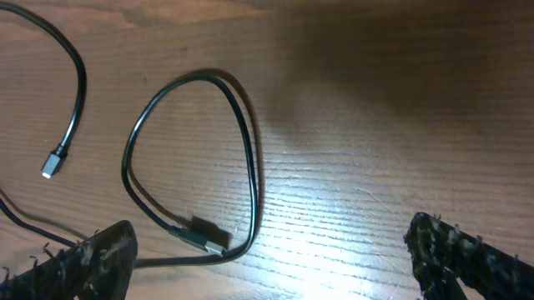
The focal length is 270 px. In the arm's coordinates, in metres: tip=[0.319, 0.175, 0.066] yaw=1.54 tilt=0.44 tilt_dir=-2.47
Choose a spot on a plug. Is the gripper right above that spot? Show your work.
Plug: pixel (54, 162)
Spot straight below the gripper: (300, 195)
Gap right in the picture ≈ -0.198 m
Gap up in the picture ≈ 0.011 m
Picture right, in the arm's axes = (cos(yaw), sin(yaw)) = (cos(1.54), sin(1.54)) = (0.031, 1.000)
Picture up, in the arm's axes = (-sin(yaw), cos(yaw)) = (-1.000, 0.031)
Move = gap right × picture right + gap up × picture up = -0.198 × (0.031, 1.000) + 0.011 × (-1.000, 0.031) = (-0.017, -0.198) m
Goal = tip + move = (0.319, 0.175) + (-0.017, -0.198) = (0.302, -0.023) m
Distance to move = √((-0.017)² + (-0.198)²) = 0.199 m
Lined up (within 0.02 m)? 0.199 ≥ 0.02, so no
